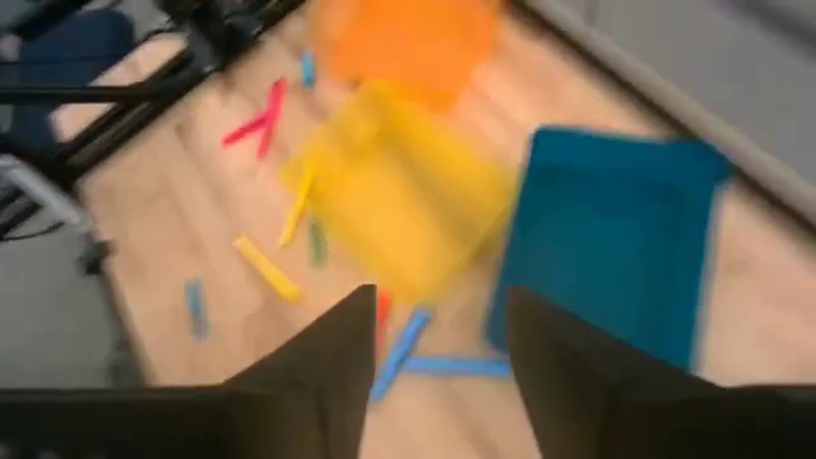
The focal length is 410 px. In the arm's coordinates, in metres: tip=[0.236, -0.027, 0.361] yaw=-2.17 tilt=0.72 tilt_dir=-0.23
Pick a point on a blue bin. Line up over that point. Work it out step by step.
Blue bin: pixel (604, 250)
Going straight down, the gripper lands at: (518, 346)
Offset right in the image ≈ 0.103 m
Offset up in the image ≈ 0.104 m
Image right, in the arm's axes = (cos(yaw), sin(yaw)) = (cos(-2.17), sin(-2.17)) = (-0.564, -0.826)
Image up, in the arm's axes = (-sin(yaw), cos(yaw)) = (0.826, -0.564)
Move = offset right · image right + offset up · image up = 0.103 · (-0.564, -0.826) + 0.104 · (0.826, -0.564) = (0.028, -0.144) m
Goal = tip + move = (0.236, -0.027) + (0.028, -0.144) = (0.264, -0.171) m
Distance to move = √(0.028² + (-0.144)²) = 0.147 m
Lined up before moving (within 0.02 m)? 0.147 ≥ 0.02, so no
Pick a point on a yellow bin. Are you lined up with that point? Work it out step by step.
Yellow bin: pixel (412, 196)
Going straight down, the gripper lands at: (518, 346)
Offset right in the image ≈ -0.121 m
Offset up in the image ≈ 0.191 m
Image right, in the arm's axes = (cos(yaw), sin(yaw)) = (cos(-2.17), sin(-2.17)) = (-0.564, -0.826)
Image up, in the arm's axes = (-sin(yaw), cos(yaw)) = (0.826, -0.564)
Move = offset right · image right + offset up · image up = -0.121 · (-0.564, -0.826) + 0.191 · (0.826, -0.564) = (0.226, -0.008) m
Goal = tip + move = (0.236, -0.027) + (0.226, -0.008) = (0.462, -0.035) m
Distance to move = √(0.226² + (-0.008)²) = 0.226 m
Lined up (within 0.02 m)? 0.226 ≥ 0.02, so no
